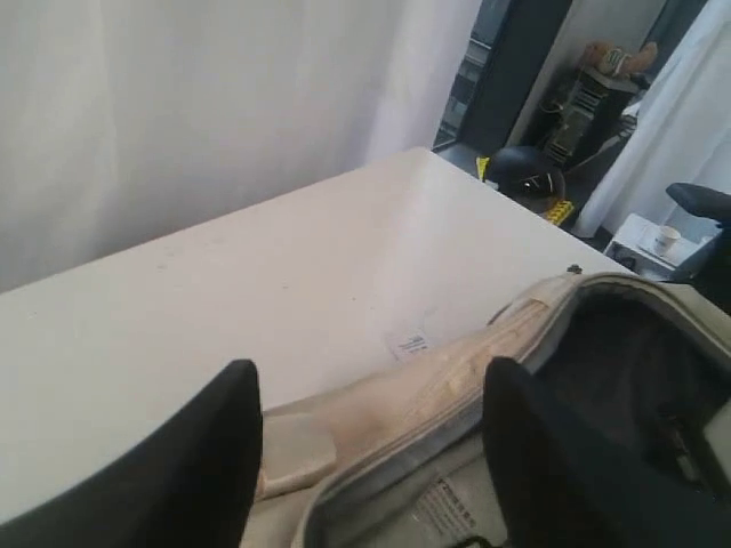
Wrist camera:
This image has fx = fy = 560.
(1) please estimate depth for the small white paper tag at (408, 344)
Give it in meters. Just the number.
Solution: 0.555
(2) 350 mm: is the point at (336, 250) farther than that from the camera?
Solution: yes
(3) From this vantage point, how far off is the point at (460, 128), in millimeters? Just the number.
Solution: 2489
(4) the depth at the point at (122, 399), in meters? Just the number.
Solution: 0.439
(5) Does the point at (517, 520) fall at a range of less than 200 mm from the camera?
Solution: yes
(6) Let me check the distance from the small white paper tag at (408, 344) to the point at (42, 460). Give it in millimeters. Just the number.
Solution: 316
